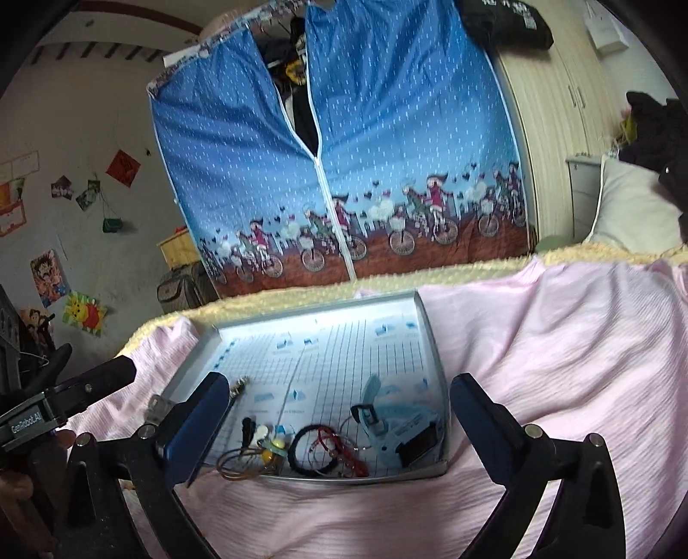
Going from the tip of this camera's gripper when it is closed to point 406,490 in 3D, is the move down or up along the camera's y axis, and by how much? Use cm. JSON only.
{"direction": "down", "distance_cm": 10.6}

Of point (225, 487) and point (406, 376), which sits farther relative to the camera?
point (406, 376)

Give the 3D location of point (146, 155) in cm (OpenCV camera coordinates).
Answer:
(-197.7, -147.9, 186.3)

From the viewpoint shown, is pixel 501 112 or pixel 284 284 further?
pixel 284 284

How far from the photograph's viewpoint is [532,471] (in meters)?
0.04

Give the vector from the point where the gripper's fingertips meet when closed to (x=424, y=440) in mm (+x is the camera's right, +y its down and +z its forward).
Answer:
(62, 69, 42)

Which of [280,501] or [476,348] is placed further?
[476,348]

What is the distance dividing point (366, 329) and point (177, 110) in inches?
53.76

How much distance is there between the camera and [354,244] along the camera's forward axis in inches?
39.46

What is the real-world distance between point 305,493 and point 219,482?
0.10 m

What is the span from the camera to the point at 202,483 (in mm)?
195

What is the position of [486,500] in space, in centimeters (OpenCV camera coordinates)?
(10.4, 14.2, 12.5)

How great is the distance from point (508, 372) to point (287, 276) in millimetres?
1022

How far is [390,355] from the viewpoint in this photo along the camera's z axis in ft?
0.99

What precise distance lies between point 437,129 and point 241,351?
896 millimetres

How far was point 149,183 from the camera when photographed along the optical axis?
76.64 inches

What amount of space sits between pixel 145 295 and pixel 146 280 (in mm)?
137

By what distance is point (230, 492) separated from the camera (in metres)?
0.18

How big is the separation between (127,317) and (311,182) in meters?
1.93

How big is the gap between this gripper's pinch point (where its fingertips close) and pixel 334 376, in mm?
178

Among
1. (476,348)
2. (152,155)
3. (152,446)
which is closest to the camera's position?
(152,446)

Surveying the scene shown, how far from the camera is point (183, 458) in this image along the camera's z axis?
0.203 feet

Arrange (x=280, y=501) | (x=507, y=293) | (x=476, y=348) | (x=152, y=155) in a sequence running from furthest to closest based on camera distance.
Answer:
(x=152, y=155)
(x=507, y=293)
(x=476, y=348)
(x=280, y=501)

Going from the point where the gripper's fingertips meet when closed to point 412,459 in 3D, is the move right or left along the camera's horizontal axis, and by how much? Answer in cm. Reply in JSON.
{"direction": "right", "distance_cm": 5.4}

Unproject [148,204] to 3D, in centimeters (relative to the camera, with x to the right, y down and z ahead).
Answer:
(-185.5, -92.7, 195.7)

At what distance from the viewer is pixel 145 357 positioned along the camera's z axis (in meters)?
0.39

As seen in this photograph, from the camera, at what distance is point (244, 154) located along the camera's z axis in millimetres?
920
